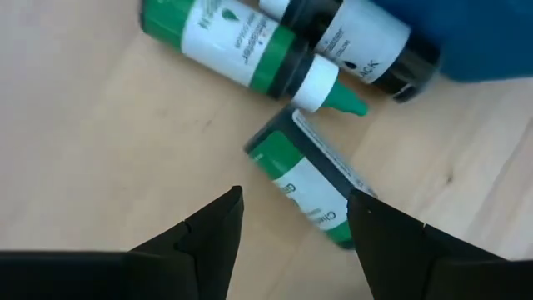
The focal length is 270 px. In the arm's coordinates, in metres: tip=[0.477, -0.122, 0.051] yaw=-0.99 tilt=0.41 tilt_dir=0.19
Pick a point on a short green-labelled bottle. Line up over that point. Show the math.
Short green-labelled bottle: at (307, 185)
Where the gripper would land: (279, 192)
Gap right in the image ≈ 0.012 m
Gap up in the image ≈ 0.004 m
Image right, in the arm's axes = (cos(yaw), sin(yaw)) = (cos(-0.99), sin(-0.99)) = (0.549, -0.836)
Image up, in the arm's axes = (-sin(yaw), cos(yaw)) = (0.836, 0.549)
Move = gap right × image right + gap up × image up = 0.012 × (0.549, -0.836) + 0.004 × (0.836, 0.549) = (0.010, -0.008) m
New position = tip + move = (0.477, -0.122) + (0.010, -0.008) = (0.487, -0.130) m
Distance to move = √(0.010² + (-0.008)²) = 0.013 m
Lined up before the move (within 0.02 m)? 0.013 < 0.02, so yes
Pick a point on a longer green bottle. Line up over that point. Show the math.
Longer green bottle: at (242, 43)
Where the gripper would land: (279, 192)
Gap right in the image ≈ -0.020 m
Gap up in the image ≈ 0.070 m
Image right, in the arm's axes = (cos(yaw), sin(yaw)) = (cos(-0.99), sin(-0.99)) = (0.549, -0.836)
Image up, in the arm's axes = (-sin(yaw), cos(yaw)) = (0.836, 0.549)
Move = gap right × image right + gap up × image up = -0.020 × (0.549, -0.836) + 0.070 × (0.836, 0.549) = (0.048, 0.055) m
New position = tip + move = (0.477, -0.122) + (0.048, 0.055) = (0.525, -0.067) m
Distance to move = √(0.048² + 0.055²) = 0.073 m
Lined up before the move (within 0.02 m)? 0.073 ≥ 0.02, so no
